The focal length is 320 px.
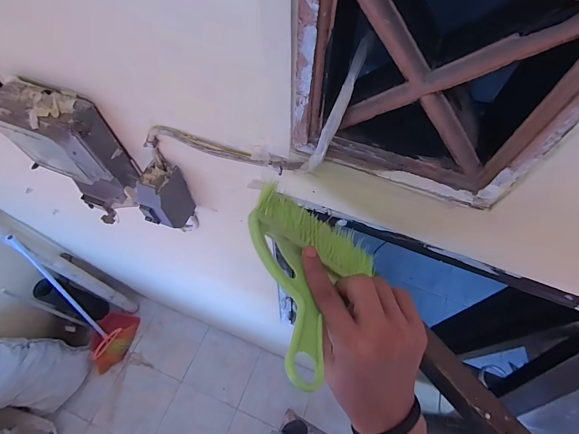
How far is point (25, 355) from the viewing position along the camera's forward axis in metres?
1.995

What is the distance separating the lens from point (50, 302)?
2058 mm

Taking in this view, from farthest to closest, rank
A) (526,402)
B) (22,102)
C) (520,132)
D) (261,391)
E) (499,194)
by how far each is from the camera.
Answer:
1. (261,391)
2. (526,402)
3. (22,102)
4. (499,194)
5. (520,132)

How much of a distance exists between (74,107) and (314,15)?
344 millimetres

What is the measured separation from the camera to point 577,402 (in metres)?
0.533

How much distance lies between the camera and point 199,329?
242.5 cm

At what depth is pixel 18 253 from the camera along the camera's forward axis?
5.635 ft

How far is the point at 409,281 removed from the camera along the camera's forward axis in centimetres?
249.6

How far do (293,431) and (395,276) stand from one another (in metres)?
1.513

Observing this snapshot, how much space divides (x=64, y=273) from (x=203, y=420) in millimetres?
1361

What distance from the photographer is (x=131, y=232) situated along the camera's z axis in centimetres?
215.3

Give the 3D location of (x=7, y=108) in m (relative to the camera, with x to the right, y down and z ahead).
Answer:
(-0.362, -0.140, 0.407)

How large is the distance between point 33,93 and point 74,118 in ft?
0.248

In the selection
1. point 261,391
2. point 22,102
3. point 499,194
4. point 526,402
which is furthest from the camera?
point 261,391

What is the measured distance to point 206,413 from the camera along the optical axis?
88.90 inches

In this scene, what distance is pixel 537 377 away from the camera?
1.682ft

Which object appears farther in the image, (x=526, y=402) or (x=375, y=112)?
(x=526, y=402)

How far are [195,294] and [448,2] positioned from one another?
8.041 feet

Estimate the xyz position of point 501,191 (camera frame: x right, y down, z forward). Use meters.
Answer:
(0.191, -0.024, 0.287)

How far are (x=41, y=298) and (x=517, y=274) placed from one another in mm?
2440

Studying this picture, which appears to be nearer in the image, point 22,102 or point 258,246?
point 258,246

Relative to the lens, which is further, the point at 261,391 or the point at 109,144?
the point at 261,391

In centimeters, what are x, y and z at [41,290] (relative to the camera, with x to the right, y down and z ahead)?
(-150.0, 44.1, 194.9)
